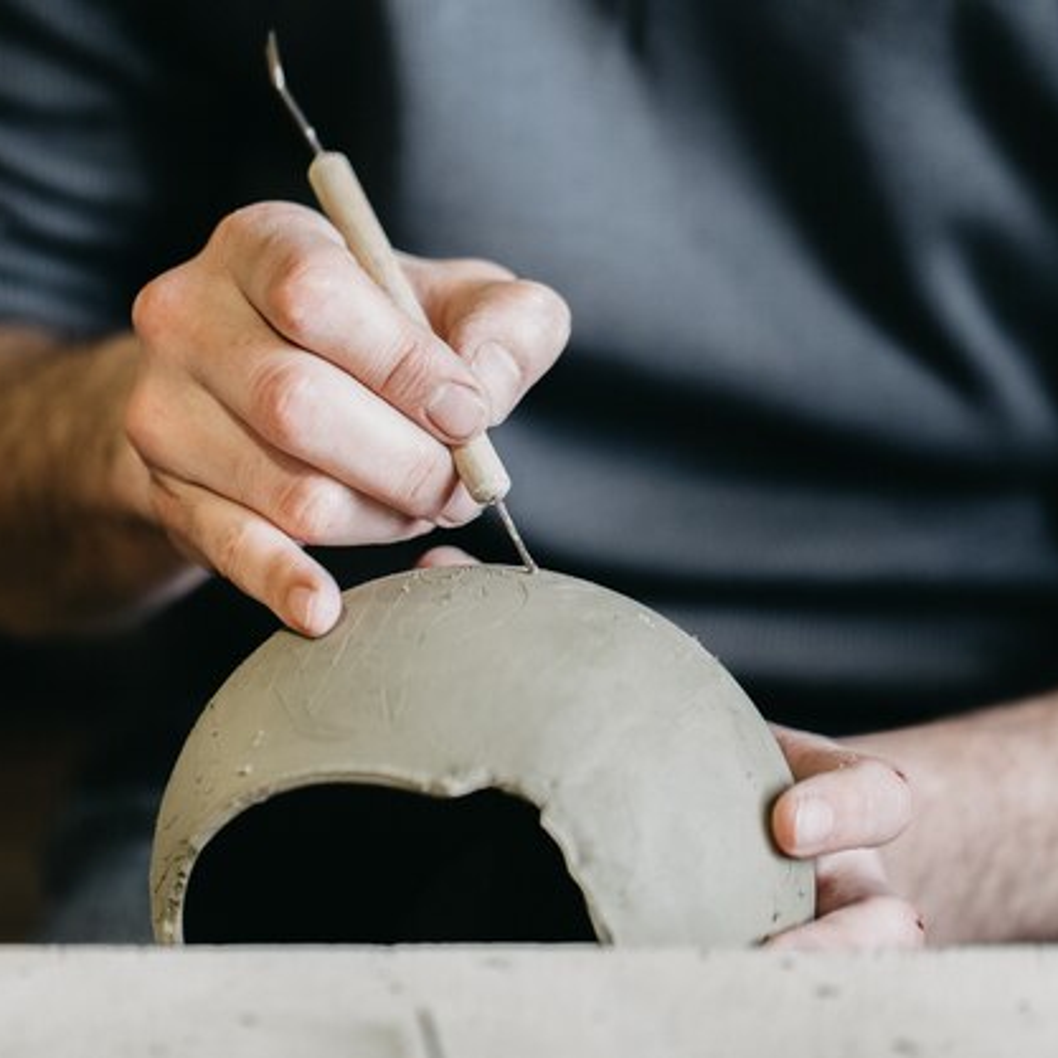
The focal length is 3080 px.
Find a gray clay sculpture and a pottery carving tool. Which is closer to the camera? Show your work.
Gray clay sculpture: pixel (523, 734), depth ≈ 69.9 cm
Pottery carving tool: pixel (391, 282), depth ≈ 77.2 cm
Compare the depths: 69.9 < 77.2
Closer: gray clay sculpture
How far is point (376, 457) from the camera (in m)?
0.755
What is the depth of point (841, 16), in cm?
93.8
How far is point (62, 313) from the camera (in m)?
1.104
